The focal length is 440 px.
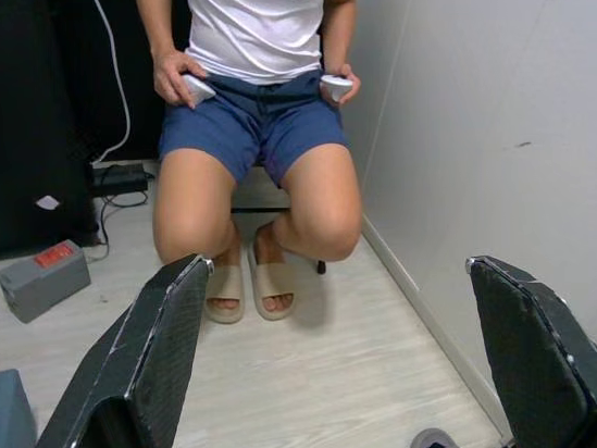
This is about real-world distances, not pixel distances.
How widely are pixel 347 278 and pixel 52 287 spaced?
0.744m

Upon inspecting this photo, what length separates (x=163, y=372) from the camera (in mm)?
80

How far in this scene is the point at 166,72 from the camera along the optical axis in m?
0.840

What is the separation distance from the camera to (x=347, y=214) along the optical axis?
822 millimetres

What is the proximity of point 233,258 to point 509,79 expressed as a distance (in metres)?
0.765

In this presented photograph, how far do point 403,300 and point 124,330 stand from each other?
121.3 cm

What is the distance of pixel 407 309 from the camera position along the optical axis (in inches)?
47.64

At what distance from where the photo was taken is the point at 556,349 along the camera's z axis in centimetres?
7.3

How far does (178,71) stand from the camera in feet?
2.796

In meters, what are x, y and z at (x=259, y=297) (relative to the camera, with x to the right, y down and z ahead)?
(-0.100, 0.187, 1.138)

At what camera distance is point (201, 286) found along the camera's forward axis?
110 millimetres

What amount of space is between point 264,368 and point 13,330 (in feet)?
1.870

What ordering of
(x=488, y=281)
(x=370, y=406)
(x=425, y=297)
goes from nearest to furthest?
(x=488, y=281)
(x=370, y=406)
(x=425, y=297)

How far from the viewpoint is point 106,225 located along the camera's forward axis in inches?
51.69

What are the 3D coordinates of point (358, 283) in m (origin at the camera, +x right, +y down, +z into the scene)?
(0.171, 0.169, 1.262)

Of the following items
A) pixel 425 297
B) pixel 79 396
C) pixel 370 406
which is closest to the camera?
pixel 79 396

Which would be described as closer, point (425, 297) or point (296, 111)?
point (296, 111)

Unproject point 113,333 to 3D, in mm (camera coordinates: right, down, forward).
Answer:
(-34, 20, 82)

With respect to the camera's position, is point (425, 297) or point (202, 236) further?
point (425, 297)

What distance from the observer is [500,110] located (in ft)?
2.787

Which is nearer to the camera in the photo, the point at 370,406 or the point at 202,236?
the point at 202,236

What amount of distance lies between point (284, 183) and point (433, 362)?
0.591 meters

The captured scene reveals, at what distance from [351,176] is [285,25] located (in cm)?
34.0
